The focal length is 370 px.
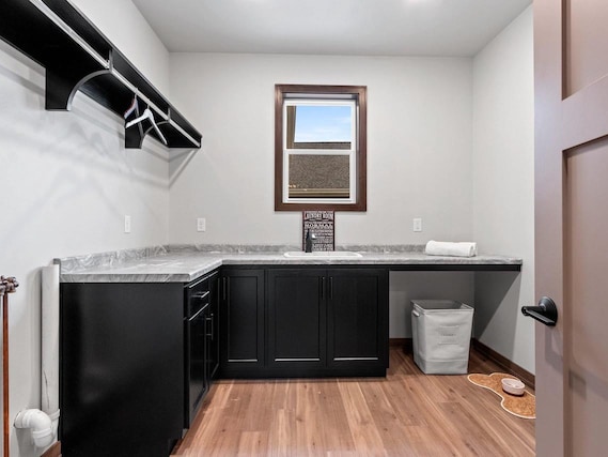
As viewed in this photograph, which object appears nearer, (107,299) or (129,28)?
(107,299)

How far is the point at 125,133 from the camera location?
8.01 ft

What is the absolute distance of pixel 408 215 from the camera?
134 inches

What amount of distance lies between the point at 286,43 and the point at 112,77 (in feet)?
5.87

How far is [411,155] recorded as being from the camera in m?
3.39

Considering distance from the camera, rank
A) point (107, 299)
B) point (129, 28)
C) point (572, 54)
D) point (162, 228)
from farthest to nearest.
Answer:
point (162, 228), point (129, 28), point (107, 299), point (572, 54)

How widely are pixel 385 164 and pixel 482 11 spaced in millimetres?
1352

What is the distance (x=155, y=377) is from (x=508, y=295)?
261cm

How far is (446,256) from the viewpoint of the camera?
2941 mm

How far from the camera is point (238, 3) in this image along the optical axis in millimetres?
2605

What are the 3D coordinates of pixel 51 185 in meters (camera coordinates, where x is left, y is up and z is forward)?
(1.19, 0.20, 1.73)

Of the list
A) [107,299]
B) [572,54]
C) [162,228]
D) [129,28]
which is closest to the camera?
[572,54]

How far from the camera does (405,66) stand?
3.39 meters

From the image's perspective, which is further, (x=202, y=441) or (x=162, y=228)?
(x=162, y=228)

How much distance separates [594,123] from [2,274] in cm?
194

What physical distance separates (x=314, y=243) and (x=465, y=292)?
151cm

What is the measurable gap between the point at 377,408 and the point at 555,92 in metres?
2.01

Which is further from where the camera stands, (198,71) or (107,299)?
(198,71)

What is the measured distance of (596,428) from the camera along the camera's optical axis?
0.73 meters

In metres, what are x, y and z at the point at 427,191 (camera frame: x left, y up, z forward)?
(-1.16, 0.35, 3.40)

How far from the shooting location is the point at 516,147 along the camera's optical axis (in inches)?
109

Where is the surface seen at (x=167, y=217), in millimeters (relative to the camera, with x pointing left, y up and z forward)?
(1226, 96, 3283)

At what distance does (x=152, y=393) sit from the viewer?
175cm
